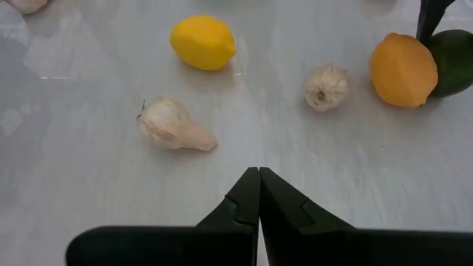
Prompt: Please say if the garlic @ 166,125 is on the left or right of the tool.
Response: Going by the photo, left.

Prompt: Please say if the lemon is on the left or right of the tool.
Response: Going by the photo, left.

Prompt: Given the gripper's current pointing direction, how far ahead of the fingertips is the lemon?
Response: About 14.4 centimeters, forward only.

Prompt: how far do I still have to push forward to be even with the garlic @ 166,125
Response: Around 8.2 centimeters to go.

